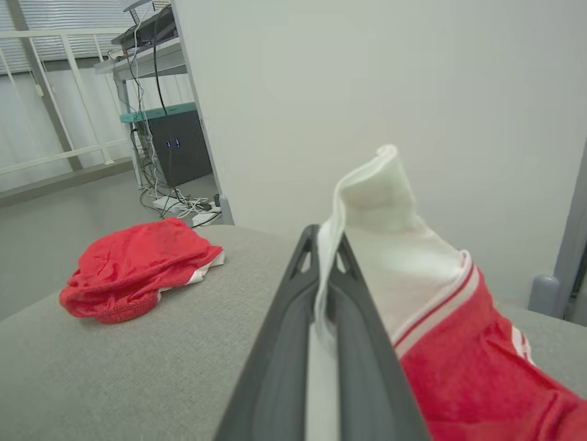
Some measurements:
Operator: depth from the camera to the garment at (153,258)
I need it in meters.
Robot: 0.389 m or so.
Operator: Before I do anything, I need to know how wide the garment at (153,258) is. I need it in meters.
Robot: Looks like 0.203 m.
